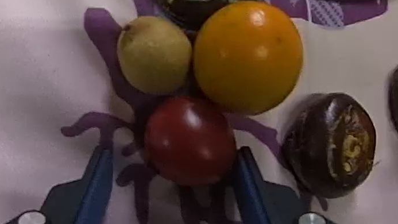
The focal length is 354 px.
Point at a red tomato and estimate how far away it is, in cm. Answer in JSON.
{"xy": [189, 139], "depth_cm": 11.3}
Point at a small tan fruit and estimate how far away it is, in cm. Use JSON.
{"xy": [154, 55], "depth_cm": 11.8}
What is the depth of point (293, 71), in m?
0.115
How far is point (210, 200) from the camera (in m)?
0.129
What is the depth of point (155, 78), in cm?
12.0
